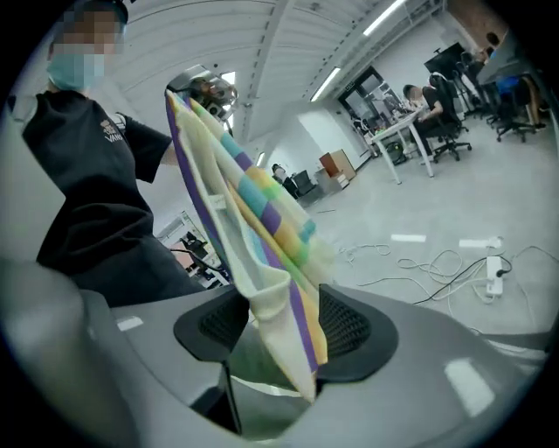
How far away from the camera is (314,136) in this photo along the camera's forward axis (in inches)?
130.44

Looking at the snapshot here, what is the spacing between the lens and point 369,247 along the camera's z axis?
1.076m

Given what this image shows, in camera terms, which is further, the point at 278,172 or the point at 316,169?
the point at 278,172

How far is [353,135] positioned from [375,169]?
78.87 inches

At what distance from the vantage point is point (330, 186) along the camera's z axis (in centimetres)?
350.8

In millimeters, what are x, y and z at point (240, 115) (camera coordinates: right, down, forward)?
(-954, -2454, 2530)

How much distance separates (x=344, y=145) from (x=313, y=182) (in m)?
1.599

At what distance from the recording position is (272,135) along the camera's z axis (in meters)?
4.299

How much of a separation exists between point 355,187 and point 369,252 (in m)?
2.163

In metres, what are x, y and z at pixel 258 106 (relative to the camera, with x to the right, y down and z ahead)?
(-0.521, -2.662, 2.471)

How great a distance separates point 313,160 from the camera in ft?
12.461

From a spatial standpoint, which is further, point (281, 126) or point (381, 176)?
point (281, 126)

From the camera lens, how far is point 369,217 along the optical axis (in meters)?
1.458

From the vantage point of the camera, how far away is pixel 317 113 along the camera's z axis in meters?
3.387

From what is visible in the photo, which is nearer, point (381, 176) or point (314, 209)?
point (381, 176)

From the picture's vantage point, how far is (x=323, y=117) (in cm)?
345.5

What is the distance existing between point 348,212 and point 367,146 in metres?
3.988
